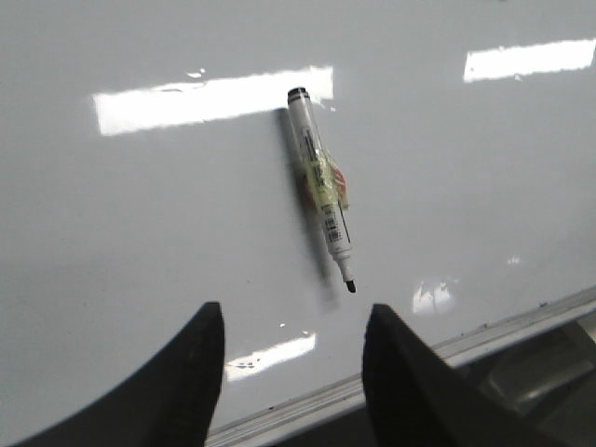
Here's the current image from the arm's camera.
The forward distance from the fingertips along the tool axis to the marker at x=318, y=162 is 0.186 meters.
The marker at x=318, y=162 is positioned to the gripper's right.
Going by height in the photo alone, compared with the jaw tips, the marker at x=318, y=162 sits higher.
